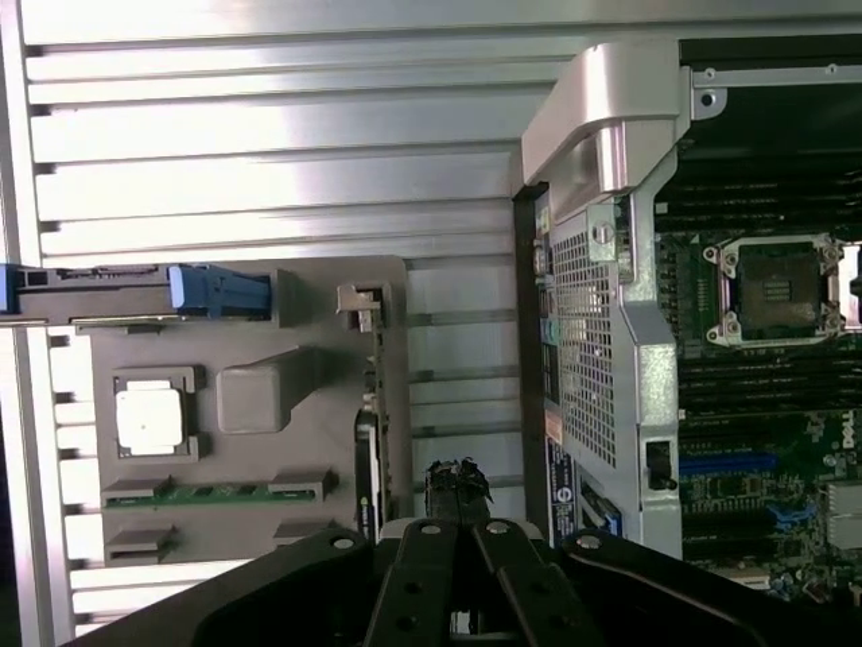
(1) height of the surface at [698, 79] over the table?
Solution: 6.3 in
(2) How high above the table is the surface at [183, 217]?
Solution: 0.0 in
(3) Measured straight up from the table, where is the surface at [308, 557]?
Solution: 10.8 in
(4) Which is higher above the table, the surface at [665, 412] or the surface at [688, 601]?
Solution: The surface at [688, 601]
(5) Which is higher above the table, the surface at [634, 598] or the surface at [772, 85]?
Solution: The surface at [634, 598]
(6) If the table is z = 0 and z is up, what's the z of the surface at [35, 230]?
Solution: 0.0 in
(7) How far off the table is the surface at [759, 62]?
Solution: 6.3 in
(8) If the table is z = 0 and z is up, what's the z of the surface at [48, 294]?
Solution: 6.1 in
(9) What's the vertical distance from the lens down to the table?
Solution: 14.5 in
